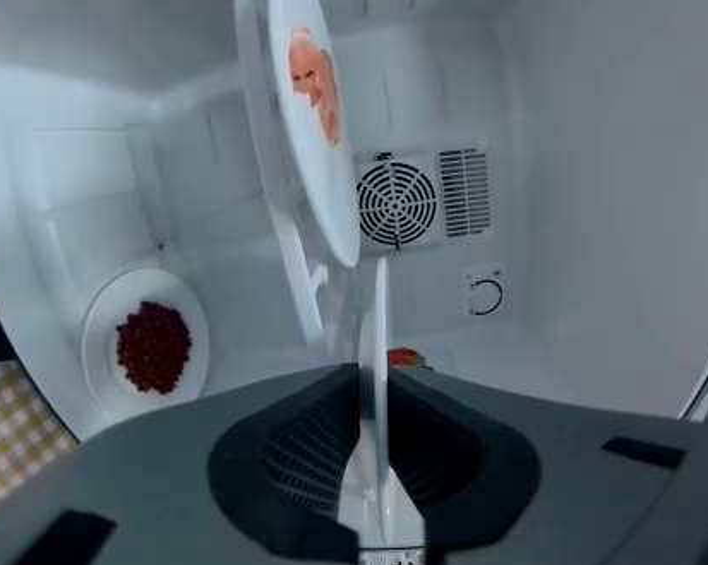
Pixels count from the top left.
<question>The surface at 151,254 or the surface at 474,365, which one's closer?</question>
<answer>Of the surface at 474,365 and the surface at 151,254, the camera is closer to the surface at 151,254.</answer>
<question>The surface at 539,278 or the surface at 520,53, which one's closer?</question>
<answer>Of the surface at 520,53 and the surface at 539,278, the camera is closer to the surface at 520,53.</answer>
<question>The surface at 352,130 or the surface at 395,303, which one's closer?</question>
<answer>Of the surface at 395,303 and the surface at 352,130, the camera is closer to the surface at 352,130.</answer>
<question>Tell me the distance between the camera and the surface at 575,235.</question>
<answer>The surface at 575,235 is at a depth of 6.3 inches.</answer>
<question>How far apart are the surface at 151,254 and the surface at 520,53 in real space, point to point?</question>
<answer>The vector from the surface at 151,254 to the surface at 520,53 has a length of 15.3 inches.</answer>
